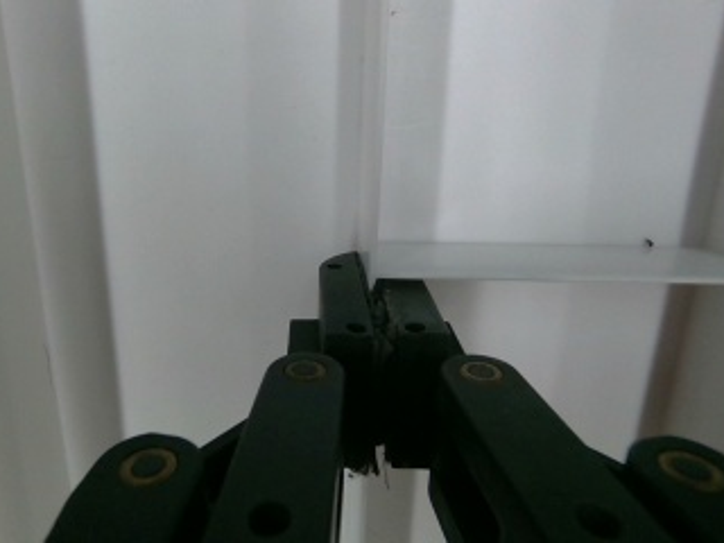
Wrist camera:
Depth estimate for the spot at (195, 55), please. 5.8 inches
The spot at (612, 403) from the spot at (195, 55), distance? 6.9 inches
Compute the depth of the spot at (612, 403) in camera coordinates. 6.6 inches
Can you tell how far the spot at (537, 428) is from the camera? 2.5 inches
How far away does the spot at (179, 204) sit from the point where this was shot? 6.3 inches
